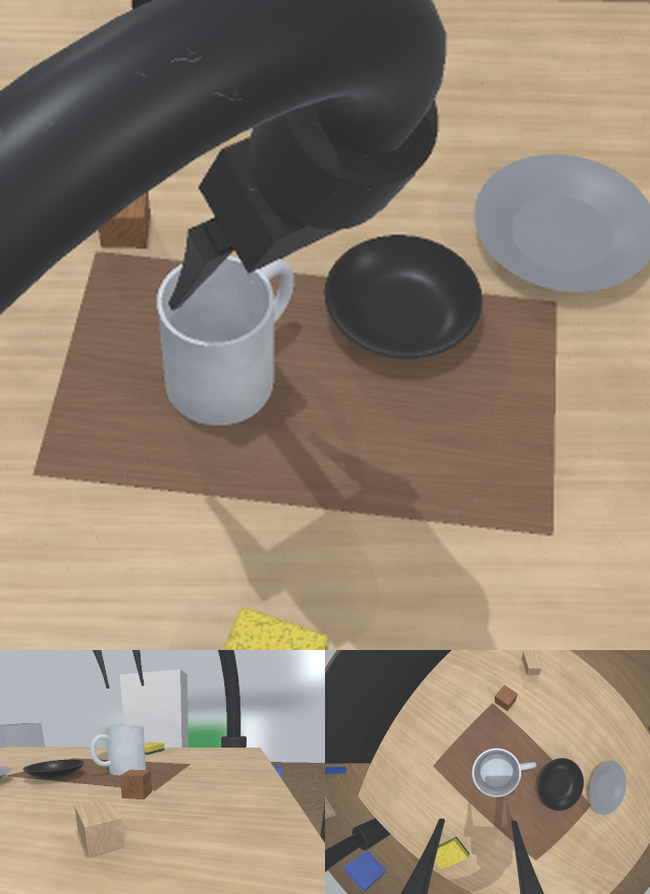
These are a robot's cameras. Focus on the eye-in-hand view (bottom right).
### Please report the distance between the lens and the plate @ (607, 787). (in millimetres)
310 millimetres

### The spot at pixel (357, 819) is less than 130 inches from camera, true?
yes

